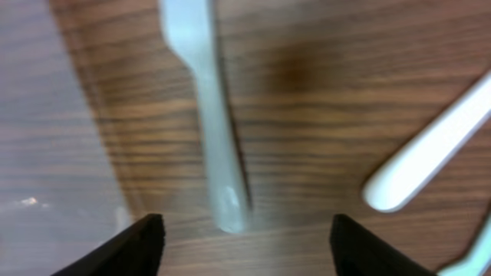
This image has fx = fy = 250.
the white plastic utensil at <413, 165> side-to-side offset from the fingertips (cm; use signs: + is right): 8.9
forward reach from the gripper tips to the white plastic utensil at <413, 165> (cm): 4.0
